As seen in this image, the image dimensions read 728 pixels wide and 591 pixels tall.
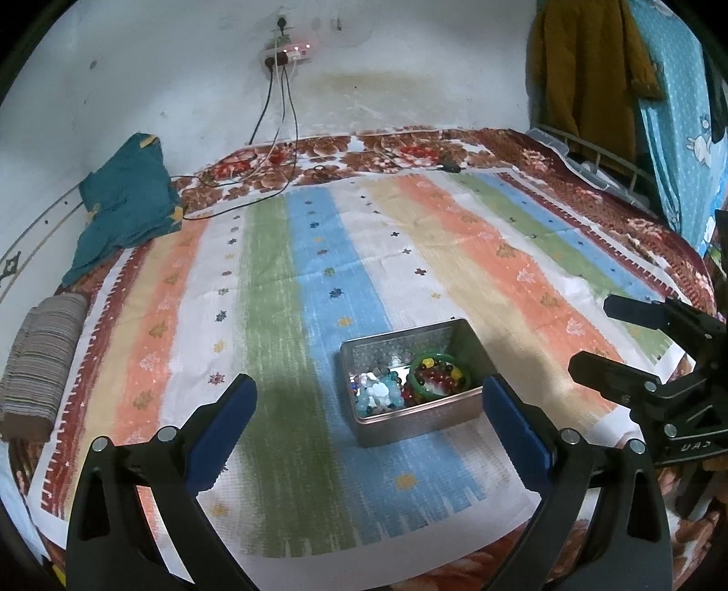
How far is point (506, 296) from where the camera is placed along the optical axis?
1.350 ft

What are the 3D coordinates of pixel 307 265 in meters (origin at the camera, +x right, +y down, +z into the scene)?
(-0.108, -0.061, 0.485)

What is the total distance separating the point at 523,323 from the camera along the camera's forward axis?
0.366 metres

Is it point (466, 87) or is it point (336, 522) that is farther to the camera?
point (466, 87)

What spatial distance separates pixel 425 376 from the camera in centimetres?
31.3

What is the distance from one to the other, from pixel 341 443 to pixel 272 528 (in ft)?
0.381

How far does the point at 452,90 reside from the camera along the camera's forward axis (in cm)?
90.8

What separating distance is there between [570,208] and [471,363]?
0.757 metres

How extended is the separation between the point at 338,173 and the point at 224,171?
438 millimetres

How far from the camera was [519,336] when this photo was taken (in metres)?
0.349

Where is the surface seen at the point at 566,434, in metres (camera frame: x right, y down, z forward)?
(0.059, 0.040, 0.061)

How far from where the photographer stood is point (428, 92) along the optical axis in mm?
904

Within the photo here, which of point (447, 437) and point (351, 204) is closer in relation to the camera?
point (447, 437)

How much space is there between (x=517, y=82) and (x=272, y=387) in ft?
5.052

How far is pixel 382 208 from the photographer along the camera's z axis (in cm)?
63.2

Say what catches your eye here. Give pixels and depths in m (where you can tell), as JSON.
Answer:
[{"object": "striped roll", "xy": [41, 359]}, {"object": "teal garment", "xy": [123, 200]}, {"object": "green bangle", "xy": [438, 375]}, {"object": "metal tin", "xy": [412, 387], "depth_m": 0.293}, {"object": "striped cloth", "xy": [291, 291], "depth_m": 0.437}]

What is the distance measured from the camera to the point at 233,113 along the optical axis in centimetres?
77.5

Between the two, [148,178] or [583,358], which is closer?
[583,358]
